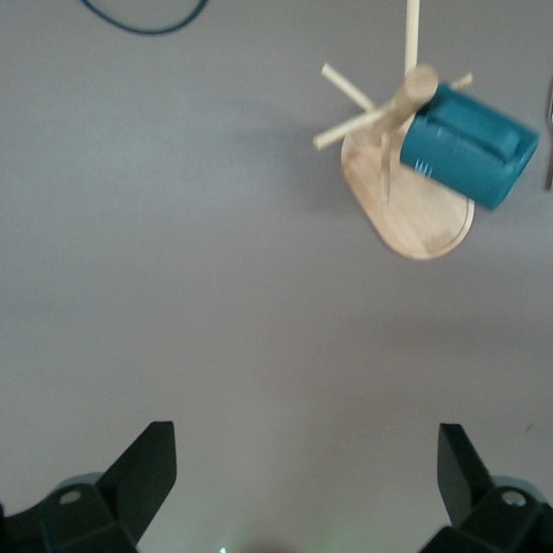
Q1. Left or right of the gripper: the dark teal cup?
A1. right

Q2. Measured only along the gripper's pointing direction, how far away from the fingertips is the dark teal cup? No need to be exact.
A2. about 21 cm

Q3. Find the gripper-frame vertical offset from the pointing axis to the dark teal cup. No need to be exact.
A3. 15 cm up

